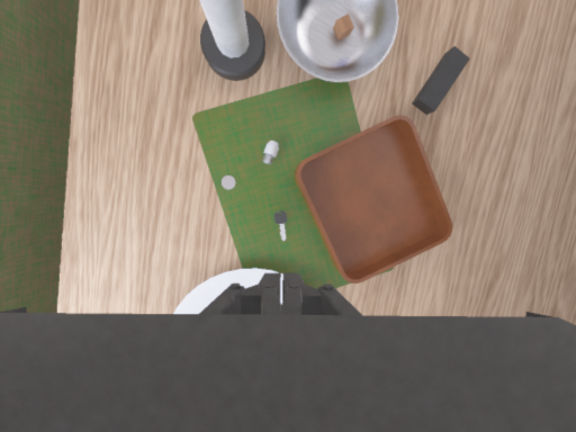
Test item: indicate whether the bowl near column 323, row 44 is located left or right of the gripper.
Right, I think.
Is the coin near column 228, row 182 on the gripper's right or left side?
Left, no doubt.
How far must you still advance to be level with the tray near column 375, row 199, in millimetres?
I'd say 268 mm.
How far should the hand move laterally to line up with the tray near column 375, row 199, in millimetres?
My estimate is 149 mm right.
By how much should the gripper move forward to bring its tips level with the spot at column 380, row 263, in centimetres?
About 25.8 cm, forward only.
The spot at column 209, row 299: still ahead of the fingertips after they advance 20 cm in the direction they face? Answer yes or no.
Yes
